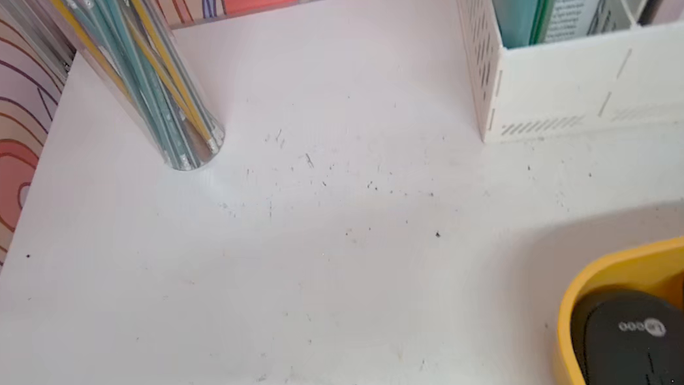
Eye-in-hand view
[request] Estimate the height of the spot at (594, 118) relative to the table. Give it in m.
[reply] 0.017 metres
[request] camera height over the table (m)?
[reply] 0.317 metres
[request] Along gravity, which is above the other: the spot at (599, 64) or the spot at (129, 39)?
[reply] the spot at (129, 39)
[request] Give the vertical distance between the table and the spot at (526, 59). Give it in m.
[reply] 0.084 metres
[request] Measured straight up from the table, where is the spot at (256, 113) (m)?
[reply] 0.000 metres
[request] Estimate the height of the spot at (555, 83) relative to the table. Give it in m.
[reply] 0.058 metres
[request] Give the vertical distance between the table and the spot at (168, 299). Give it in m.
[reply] 0.000 metres
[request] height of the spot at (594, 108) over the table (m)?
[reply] 0.028 metres
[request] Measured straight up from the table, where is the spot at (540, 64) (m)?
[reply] 0.078 metres
